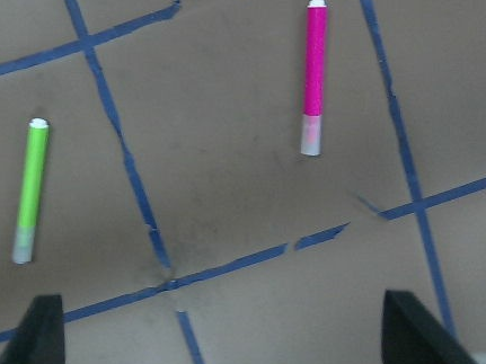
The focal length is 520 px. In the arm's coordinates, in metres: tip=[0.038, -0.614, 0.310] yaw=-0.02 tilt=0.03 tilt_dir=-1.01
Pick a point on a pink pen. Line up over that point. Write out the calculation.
Pink pen: pixel (316, 9)
Spot straight below the gripper: (190, 141)
Gap right in the picture ≈ 0.107 m
Gap up in the picture ≈ 0.113 m
Picture right, in the arm's axes = (cos(yaw), sin(yaw)) = (cos(-0.02), sin(-0.02)) = (1.000, -0.020)
Picture up, in the arm's axes = (-sin(yaw), cos(yaw)) = (0.020, 1.000)
Move = gap right · picture right + gap up · picture up = 0.107 · (1.000, -0.020) + 0.113 · (0.020, 1.000) = (0.109, 0.111) m
Target = tip + move = (0.038, -0.614) + (0.109, 0.111) = (0.147, -0.503) m
Distance to move = √(0.109² + 0.111²) = 0.156 m
Lined up before the move (within 0.02 m)? 0.156 ≥ 0.02, so no
